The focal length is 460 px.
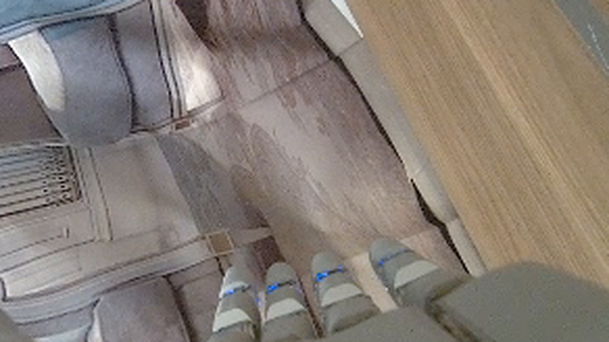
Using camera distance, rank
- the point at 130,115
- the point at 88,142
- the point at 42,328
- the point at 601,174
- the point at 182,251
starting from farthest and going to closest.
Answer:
the point at 130,115 → the point at 88,142 → the point at 182,251 → the point at 42,328 → the point at 601,174

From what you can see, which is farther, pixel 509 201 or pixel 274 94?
pixel 274 94

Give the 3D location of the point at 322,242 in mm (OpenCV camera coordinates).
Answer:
(15, 71, 497)

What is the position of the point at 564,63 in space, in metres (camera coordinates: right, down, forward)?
(0.147, -0.055, 0.328)

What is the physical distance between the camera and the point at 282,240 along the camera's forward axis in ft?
1.609

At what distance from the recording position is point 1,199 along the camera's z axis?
445 millimetres

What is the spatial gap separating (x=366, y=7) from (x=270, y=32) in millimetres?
123

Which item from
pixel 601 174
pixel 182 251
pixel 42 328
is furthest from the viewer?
pixel 182 251

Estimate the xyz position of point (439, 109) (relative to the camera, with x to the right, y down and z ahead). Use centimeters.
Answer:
(12.1, -5.0, 49.7)

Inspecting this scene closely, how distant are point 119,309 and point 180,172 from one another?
0.573 ft

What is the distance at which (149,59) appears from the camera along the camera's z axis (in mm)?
587

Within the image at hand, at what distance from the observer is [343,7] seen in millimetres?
639

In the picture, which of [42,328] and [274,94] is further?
[274,94]

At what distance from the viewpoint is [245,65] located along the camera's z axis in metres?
0.606

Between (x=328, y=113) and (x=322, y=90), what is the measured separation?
0.104 ft

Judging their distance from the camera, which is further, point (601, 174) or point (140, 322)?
point (140, 322)

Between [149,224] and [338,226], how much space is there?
0.203 meters

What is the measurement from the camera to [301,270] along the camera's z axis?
470 mm

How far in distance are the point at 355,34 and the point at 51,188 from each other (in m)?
0.407

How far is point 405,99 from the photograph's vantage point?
22.04 inches

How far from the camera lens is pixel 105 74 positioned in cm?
58.1

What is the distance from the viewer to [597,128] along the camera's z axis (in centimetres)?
32.0

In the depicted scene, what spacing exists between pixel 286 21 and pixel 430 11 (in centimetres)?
23.6
